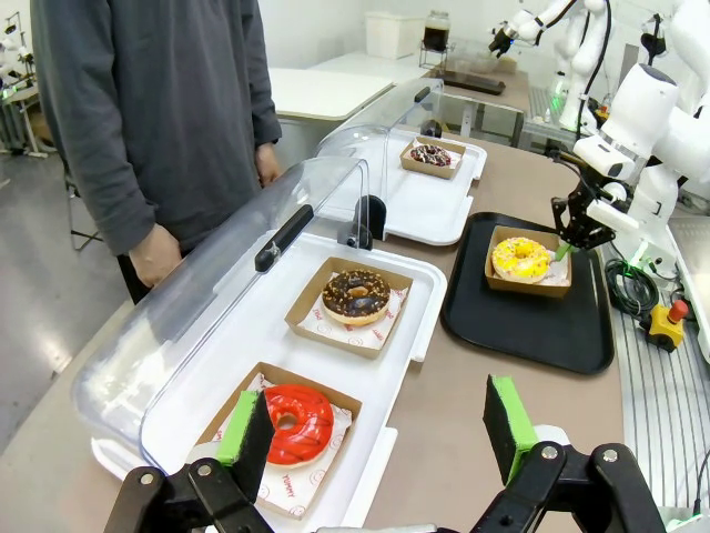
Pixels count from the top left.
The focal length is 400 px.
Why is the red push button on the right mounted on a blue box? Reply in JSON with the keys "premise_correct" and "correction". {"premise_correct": false, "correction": "The red push button is mounted on a yellow box, not a blue one."}
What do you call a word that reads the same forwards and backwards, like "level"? A word that reads the same in both directions is called a palindrome.
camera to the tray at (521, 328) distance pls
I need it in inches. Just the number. 21.4
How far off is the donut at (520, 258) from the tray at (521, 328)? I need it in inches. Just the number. 4.8
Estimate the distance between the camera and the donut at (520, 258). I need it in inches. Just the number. 23.7
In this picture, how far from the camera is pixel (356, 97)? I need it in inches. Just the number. 52.1
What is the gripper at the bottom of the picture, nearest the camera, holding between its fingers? Nothing, it's open and empty.
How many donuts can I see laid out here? There are four donuts.
